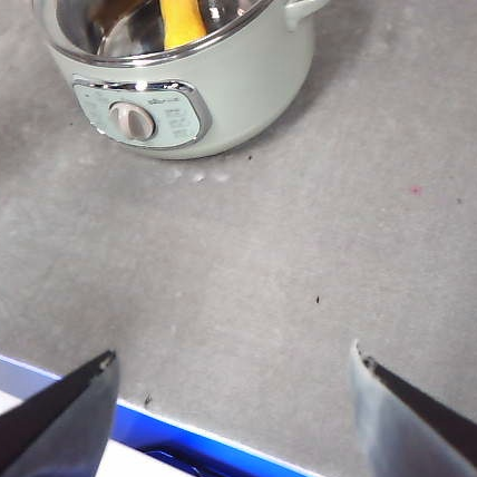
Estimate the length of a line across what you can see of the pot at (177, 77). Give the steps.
True size ≈ 21.1 cm
Edges: (67, 80), (304, 80)
Apparent size = 304 - 67 = 237 px
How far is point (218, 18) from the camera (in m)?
0.533
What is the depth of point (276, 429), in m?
0.377
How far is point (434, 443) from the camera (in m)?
0.089
